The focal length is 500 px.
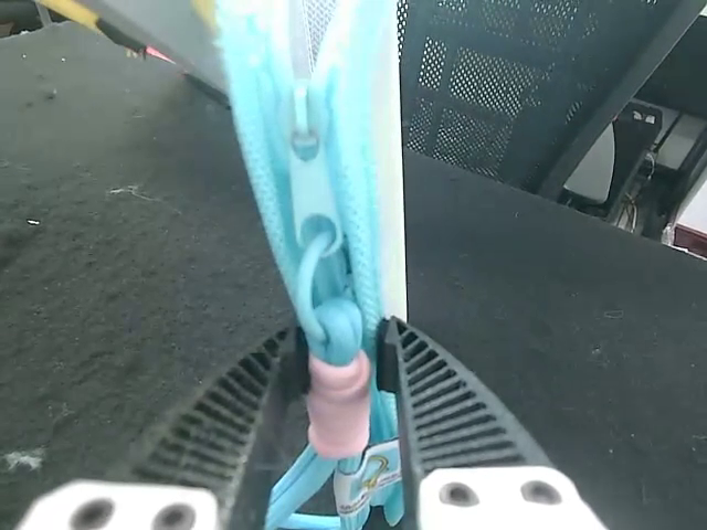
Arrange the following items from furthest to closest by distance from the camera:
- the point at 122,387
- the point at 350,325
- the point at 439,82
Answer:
the point at 439,82 > the point at 122,387 > the point at 350,325

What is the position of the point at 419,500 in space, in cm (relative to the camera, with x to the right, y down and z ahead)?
(1.1, 3.7, 7.6)

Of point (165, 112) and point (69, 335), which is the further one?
point (165, 112)

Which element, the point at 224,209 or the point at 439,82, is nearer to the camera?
the point at 224,209

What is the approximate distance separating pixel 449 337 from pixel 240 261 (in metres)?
0.158

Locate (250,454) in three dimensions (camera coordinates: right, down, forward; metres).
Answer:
(-0.017, 0.034, 0.088)

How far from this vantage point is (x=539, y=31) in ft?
1.509

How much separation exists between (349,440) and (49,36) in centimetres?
70.5

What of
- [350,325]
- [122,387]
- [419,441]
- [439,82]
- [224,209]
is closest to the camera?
[419,441]

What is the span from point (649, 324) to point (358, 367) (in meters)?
0.294

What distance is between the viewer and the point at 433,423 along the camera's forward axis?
9.3cm

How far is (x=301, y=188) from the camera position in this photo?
0.401 ft

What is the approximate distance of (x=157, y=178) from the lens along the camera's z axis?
1.415ft

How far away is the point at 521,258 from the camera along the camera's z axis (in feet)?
1.257

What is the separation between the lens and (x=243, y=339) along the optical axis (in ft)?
1.036

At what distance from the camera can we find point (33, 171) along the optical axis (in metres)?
0.430

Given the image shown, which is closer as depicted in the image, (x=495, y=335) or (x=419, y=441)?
(x=419, y=441)

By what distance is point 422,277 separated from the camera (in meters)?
0.365

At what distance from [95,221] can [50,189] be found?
0.208 ft

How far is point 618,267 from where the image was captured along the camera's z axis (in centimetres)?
38.1

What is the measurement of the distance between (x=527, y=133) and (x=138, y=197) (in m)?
0.383

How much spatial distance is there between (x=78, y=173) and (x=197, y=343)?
8.70 inches

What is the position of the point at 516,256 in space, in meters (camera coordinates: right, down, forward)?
(0.129, -0.003, 0.385)
